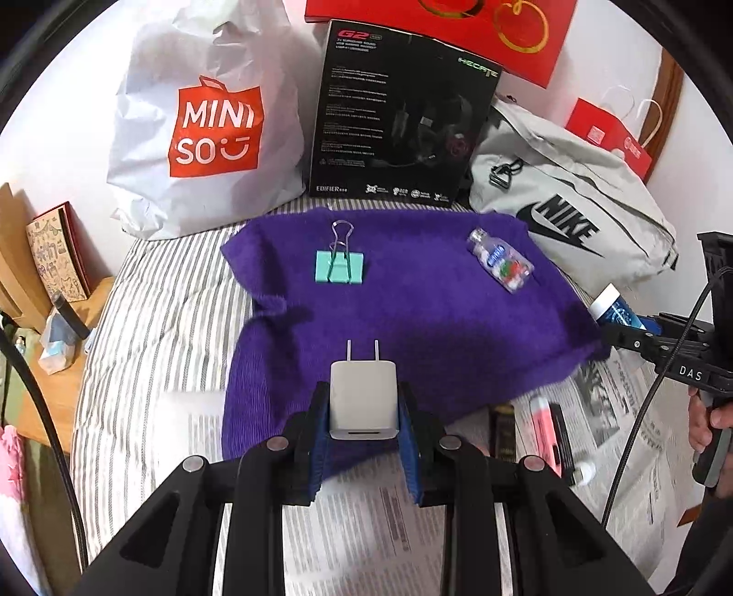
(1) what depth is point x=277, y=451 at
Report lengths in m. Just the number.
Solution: 0.07
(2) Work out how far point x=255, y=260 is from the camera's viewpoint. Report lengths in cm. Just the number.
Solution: 21
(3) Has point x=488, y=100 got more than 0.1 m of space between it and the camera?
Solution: Yes.
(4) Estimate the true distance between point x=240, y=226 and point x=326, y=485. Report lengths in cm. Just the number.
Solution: 27
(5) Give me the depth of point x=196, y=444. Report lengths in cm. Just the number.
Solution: 15
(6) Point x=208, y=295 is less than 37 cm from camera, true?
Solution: Yes.
